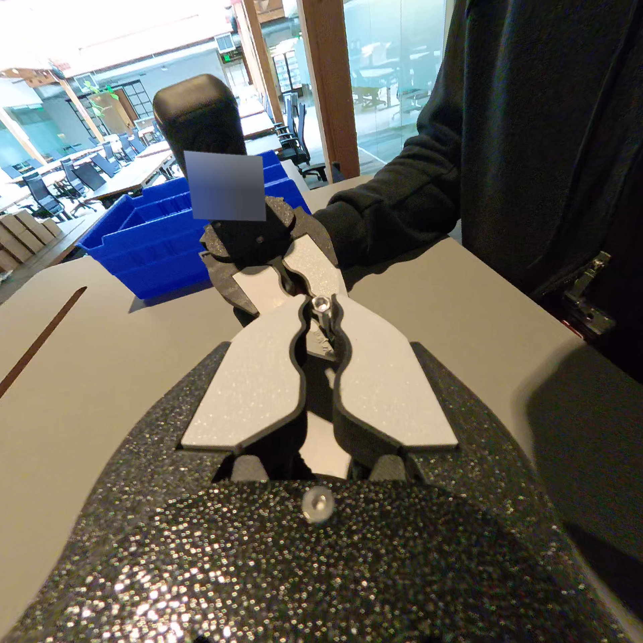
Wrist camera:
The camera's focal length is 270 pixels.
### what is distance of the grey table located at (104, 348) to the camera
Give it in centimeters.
That's 34.0 centimeters.

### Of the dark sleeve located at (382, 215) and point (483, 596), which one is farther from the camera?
Looks like the dark sleeve located at (382, 215).

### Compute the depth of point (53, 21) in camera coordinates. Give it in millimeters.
About 4135 millimeters.

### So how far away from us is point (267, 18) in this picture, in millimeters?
I'd estimate 4669 millimeters.

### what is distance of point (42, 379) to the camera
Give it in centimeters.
The camera is 32.2 centimeters from point (42, 379).

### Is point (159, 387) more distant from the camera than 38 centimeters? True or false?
False.

